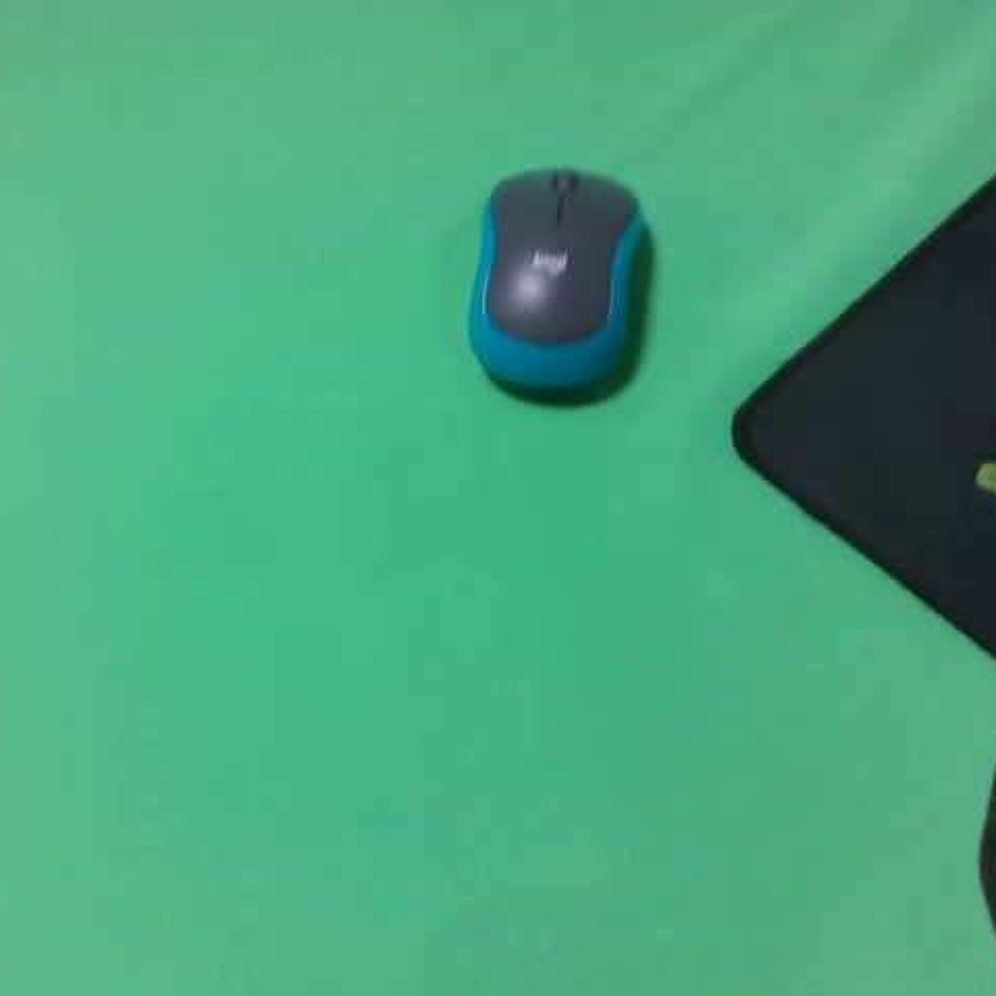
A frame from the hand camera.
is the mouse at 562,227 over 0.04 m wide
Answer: Yep
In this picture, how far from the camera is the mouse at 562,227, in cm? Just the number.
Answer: 43.7
